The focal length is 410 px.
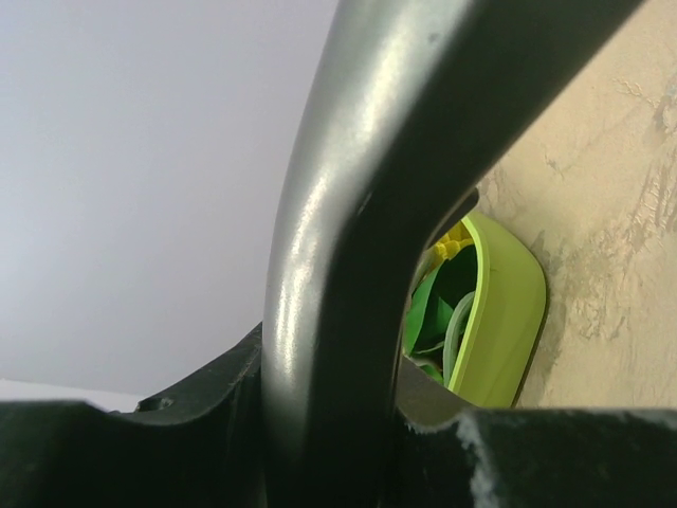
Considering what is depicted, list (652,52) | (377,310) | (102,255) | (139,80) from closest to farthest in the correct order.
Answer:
1. (377,310)
2. (652,52)
3. (139,80)
4. (102,255)

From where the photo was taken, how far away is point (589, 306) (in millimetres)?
322

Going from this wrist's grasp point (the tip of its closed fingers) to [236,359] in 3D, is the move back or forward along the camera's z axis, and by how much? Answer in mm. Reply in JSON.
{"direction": "back", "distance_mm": 47}

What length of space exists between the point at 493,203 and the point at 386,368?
19.20 inches

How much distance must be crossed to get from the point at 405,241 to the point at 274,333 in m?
0.030

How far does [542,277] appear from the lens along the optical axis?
0.374 m

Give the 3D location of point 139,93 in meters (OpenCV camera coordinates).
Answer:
(-0.281, -0.223, 0.556)

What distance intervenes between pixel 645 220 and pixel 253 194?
48.2 cm

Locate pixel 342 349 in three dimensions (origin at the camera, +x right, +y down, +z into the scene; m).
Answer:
(-0.001, 0.016, 0.071)

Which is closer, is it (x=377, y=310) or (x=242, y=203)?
(x=377, y=310)

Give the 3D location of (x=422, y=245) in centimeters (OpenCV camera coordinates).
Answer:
(1.3, -0.2, 6.7)

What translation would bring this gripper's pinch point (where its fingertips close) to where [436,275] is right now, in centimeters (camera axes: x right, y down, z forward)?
(9.3, -0.7, 23.5)

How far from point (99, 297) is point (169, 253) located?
124 millimetres

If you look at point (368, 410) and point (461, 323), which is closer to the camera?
point (368, 410)

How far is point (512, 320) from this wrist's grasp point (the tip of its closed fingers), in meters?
0.260

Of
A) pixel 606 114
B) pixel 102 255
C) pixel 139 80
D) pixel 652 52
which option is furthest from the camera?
pixel 102 255

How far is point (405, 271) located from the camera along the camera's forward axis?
0.069 metres

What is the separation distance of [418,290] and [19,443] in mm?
403

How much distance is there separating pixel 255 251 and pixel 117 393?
0.319 meters

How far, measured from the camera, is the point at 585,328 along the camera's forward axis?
0.322 m

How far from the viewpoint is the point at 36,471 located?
0.100 feet

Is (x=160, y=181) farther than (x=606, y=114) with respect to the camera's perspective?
Yes

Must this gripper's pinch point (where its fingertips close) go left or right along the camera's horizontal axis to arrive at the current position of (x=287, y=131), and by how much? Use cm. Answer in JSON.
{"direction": "left", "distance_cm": 7.6}

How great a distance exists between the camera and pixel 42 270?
58.7cm

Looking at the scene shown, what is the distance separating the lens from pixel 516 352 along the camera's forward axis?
37.2 centimetres

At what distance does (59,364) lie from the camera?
625mm

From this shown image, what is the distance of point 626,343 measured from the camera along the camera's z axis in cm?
28.0
